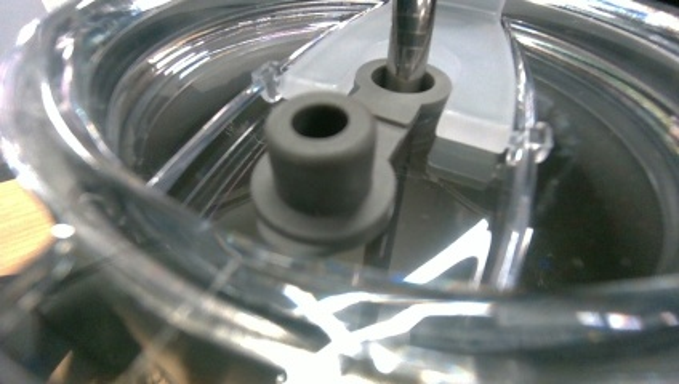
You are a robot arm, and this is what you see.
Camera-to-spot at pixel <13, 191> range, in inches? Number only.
14.4
